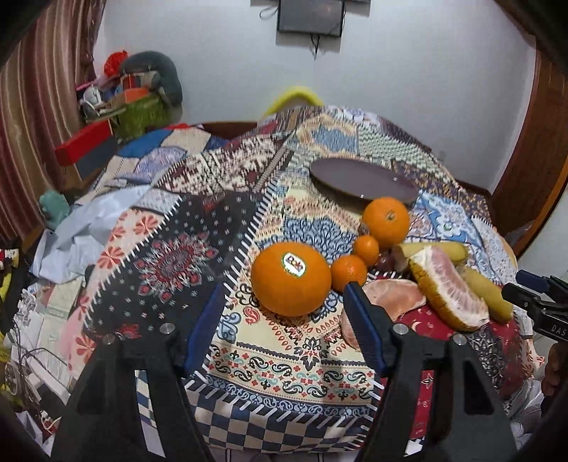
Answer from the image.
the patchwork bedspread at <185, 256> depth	22.1 centimetres
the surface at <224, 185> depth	30.4 centimetres
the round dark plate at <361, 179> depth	35.7 centimetres
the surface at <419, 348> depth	5.8 centimetres
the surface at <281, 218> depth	26.2 centimetres
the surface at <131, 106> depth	93.3 centimetres
